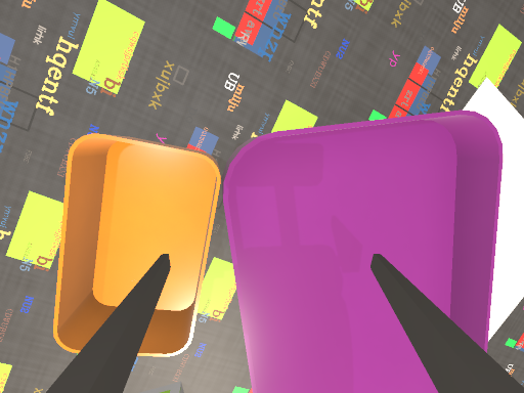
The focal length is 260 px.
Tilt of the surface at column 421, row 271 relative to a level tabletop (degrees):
0°
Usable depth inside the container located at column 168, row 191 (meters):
0.050 m
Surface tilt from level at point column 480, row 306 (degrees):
90°
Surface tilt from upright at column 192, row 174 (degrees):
90°
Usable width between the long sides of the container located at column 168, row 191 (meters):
0.085 m
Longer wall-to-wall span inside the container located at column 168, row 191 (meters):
0.144 m
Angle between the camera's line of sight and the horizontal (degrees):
75°
